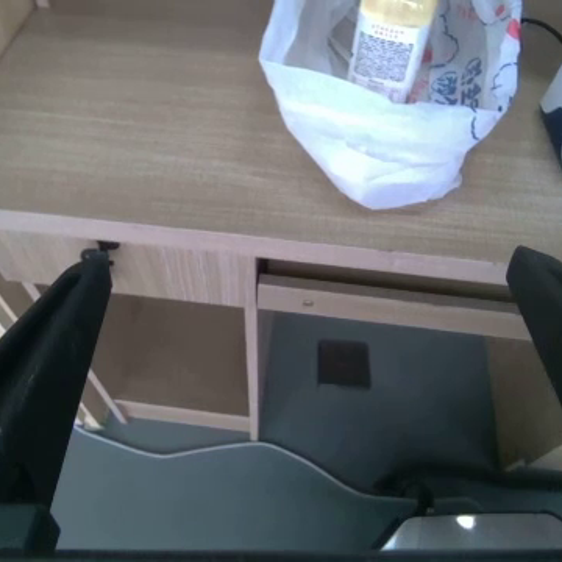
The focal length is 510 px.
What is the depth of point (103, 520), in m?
0.94
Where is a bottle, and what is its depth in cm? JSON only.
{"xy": [389, 77], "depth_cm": 42.9}
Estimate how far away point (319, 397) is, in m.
1.07
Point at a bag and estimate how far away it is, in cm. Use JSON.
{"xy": [386, 147], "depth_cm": 41.6}
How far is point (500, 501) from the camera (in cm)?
96.3
